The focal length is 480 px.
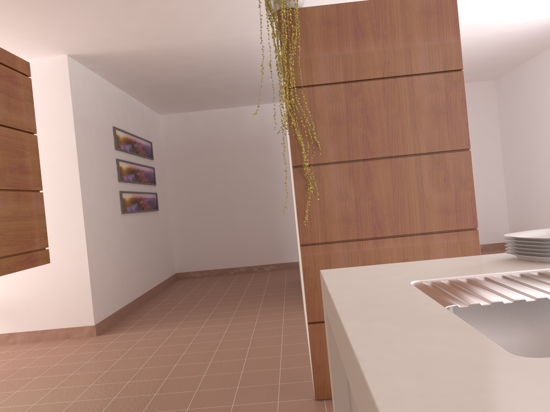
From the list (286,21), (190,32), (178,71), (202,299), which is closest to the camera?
(286,21)

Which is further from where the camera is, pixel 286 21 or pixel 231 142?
pixel 231 142

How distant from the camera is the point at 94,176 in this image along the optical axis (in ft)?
14.8

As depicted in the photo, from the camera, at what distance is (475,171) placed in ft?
23.1

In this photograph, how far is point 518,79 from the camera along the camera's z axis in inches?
250

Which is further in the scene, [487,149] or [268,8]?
[487,149]

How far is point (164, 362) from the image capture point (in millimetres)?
3295

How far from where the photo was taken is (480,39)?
16.2 ft

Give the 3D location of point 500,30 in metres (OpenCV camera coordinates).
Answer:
(2.23, -1.73, 4.71)

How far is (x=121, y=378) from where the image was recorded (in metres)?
3.05

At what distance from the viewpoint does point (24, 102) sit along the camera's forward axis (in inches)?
107

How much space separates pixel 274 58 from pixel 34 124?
271cm

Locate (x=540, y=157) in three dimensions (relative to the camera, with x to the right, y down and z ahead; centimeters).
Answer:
(333, -60, 597)

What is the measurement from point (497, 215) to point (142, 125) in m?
5.23

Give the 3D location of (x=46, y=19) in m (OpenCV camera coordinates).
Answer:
(-1.63, -1.34, 3.41)

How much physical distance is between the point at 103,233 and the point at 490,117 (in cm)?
562

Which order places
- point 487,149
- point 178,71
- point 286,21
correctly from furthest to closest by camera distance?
point 487,149 → point 178,71 → point 286,21

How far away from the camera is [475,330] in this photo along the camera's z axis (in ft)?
2.52

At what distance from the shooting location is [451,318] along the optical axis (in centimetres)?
84

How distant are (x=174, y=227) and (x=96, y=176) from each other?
271 centimetres

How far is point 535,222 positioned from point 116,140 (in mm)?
5331

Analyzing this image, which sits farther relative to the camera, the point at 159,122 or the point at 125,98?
the point at 159,122

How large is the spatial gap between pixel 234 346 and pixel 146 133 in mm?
3789
